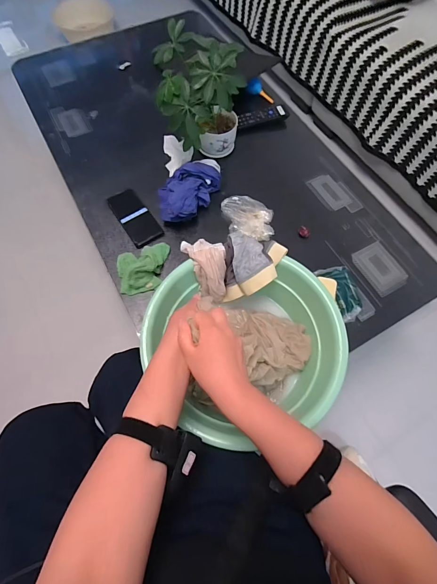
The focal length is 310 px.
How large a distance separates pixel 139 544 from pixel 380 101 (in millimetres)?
1427

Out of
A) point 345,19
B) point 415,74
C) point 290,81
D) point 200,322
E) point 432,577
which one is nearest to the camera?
point 432,577

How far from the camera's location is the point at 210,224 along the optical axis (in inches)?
30.47

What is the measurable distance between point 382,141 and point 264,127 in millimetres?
572

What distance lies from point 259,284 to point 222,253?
0.09 meters

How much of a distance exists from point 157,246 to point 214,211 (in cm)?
17.7

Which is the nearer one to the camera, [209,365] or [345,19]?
[209,365]

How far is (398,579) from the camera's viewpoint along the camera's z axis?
25.4 cm

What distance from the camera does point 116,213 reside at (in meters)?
0.77

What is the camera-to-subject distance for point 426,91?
3.419 ft

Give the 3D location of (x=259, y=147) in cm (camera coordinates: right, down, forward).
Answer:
(11.5, -40.6, 86.9)

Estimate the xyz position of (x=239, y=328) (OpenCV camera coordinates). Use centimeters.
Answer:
(4.3, 7.4, 63.1)

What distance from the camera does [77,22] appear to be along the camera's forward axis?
1766 millimetres

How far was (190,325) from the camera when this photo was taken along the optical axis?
40.6 centimetres

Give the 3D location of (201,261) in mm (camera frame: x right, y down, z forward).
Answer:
(-32, -56, 574)

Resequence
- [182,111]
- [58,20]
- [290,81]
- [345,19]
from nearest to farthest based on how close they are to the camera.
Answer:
[182,111] → [345,19] → [290,81] → [58,20]

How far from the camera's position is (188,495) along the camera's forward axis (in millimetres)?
415

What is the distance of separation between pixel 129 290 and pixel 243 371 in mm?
400

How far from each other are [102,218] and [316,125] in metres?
1.22

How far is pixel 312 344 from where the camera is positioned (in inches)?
23.10

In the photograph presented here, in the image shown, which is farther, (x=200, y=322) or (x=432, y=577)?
(x=200, y=322)

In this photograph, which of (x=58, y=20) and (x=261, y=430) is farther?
(x=58, y=20)

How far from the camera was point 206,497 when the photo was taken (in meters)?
0.42
